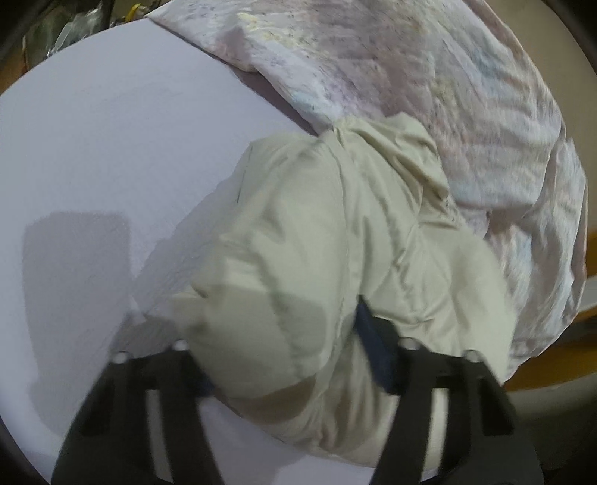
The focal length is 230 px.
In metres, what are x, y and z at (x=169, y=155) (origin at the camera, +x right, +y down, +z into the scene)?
(-0.087, -0.060, 0.131)

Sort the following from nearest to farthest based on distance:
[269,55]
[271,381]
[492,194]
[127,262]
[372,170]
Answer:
[271,381] < [127,262] < [372,170] < [269,55] < [492,194]

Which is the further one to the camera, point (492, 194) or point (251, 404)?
point (492, 194)

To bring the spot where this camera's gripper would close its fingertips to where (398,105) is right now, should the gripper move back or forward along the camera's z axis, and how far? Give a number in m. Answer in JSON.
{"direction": "forward", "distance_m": 0.051}

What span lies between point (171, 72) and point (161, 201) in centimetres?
13.8

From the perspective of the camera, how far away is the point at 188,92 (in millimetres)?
149

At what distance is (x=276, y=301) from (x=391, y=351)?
1.80 inches

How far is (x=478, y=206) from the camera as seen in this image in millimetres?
217

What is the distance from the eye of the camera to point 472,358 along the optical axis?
62mm

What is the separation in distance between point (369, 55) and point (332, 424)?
0.296 metres

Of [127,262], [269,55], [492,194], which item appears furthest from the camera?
[492,194]

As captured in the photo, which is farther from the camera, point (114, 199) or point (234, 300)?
point (114, 199)

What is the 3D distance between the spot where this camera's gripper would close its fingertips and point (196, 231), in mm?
75

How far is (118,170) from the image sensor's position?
108 mm

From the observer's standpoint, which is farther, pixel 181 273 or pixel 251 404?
pixel 181 273

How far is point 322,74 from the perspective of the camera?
0.598 ft

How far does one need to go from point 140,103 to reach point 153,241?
0.116 m

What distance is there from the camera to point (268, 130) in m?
0.185

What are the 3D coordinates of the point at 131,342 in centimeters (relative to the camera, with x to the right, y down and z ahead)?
(-9.0, 5.3, 9.2)

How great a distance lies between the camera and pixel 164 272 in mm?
114

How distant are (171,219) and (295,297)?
0.095 metres

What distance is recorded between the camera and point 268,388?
7.2 cm

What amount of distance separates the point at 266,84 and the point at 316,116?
0.069 m

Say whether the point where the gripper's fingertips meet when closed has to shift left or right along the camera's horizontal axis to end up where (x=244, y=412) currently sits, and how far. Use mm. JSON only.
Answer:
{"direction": "left", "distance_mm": 23}

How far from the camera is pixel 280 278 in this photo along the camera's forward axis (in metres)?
0.076

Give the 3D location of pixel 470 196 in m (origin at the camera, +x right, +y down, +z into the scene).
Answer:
(0.205, -0.056, 0.212)

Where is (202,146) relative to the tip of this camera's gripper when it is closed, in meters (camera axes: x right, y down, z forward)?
(-0.069, -0.106, 0.016)
